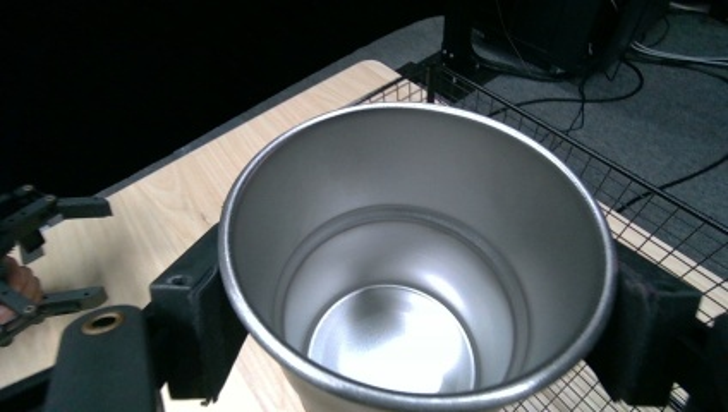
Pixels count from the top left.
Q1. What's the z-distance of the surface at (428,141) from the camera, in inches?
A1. 3.7 in

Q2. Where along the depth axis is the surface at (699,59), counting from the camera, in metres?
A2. 1.535 m

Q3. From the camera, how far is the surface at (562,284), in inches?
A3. 3.0 in

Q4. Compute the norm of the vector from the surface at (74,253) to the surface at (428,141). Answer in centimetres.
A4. 48.4 cm

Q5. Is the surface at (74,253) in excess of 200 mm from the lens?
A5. Yes

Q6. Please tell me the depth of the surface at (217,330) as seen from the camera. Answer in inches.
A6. 2.7 in

